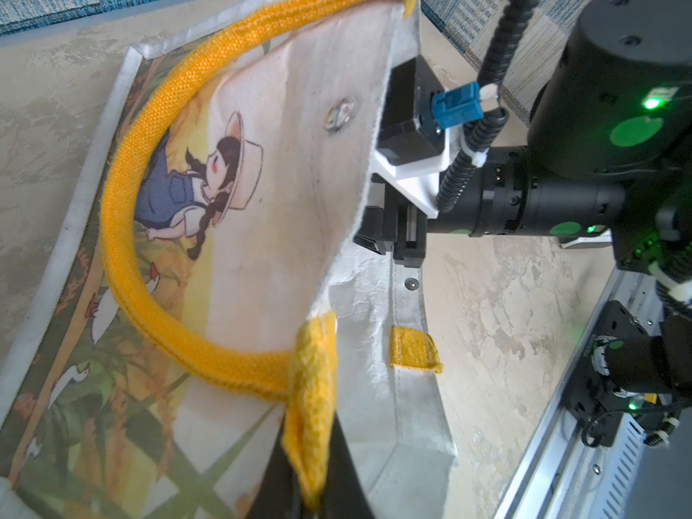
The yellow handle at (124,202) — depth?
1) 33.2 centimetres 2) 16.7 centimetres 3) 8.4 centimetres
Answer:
2)
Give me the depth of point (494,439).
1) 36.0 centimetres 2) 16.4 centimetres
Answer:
1)
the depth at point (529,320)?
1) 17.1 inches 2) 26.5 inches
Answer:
1)
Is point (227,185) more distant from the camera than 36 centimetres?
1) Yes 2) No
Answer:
2)
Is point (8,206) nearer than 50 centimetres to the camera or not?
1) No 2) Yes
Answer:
2)
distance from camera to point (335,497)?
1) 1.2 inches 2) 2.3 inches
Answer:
2)
